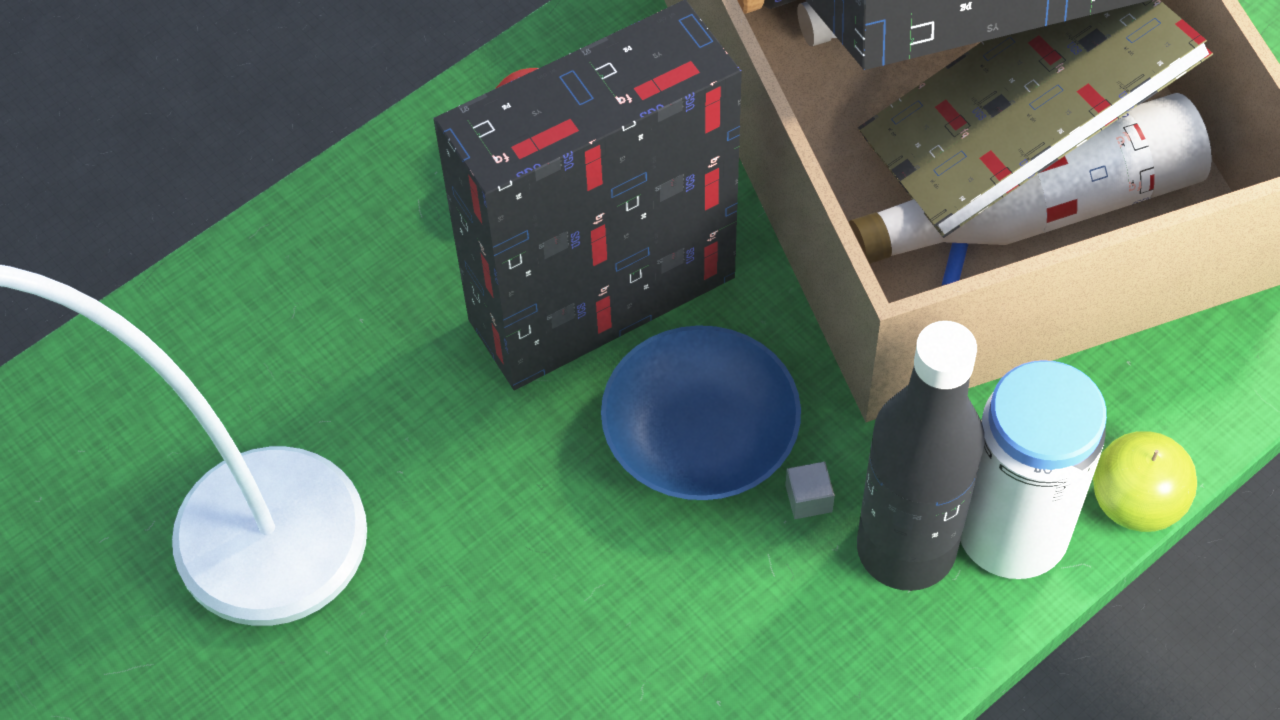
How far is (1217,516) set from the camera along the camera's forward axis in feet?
6.416

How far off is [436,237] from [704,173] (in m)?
0.224

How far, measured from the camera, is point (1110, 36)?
1.323 meters

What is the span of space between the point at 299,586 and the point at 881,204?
0.453 metres

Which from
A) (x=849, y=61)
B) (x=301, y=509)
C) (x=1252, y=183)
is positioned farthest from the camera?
(x=849, y=61)

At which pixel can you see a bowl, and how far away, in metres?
(701, 412), 1.309 metres

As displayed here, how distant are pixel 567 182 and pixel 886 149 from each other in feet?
0.922

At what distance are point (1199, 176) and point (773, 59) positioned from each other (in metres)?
0.297

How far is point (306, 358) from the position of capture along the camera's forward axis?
52.75 inches

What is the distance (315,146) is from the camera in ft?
7.197

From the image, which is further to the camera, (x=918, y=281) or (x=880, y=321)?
(x=918, y=281)

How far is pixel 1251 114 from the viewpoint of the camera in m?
1.327

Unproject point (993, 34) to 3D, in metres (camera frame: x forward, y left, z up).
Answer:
(1.287, -0.215, 0.198)

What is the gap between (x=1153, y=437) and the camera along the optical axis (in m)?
1.240

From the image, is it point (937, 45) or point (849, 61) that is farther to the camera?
point (849, 61)

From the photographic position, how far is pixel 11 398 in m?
1.330

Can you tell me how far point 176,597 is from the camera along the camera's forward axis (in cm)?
125.7

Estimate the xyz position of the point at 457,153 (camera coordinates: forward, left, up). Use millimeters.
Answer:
(1155, 100, 113)
